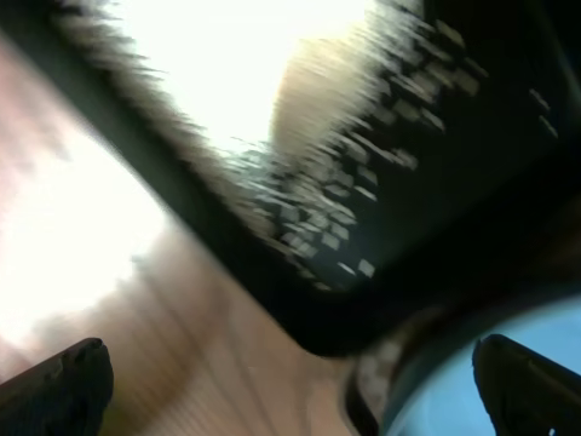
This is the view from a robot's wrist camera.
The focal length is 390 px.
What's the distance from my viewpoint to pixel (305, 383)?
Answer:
Around 23.6 centimeters.
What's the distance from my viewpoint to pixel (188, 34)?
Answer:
Around 16.5 centimeters.
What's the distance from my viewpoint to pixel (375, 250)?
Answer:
Around 20.6 centimeters.
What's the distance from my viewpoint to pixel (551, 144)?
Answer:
Around 19.2 centimeters.
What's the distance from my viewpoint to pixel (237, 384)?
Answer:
Around 23.3 centimeters.
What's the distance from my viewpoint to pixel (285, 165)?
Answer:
Around 18.7 centimeters.
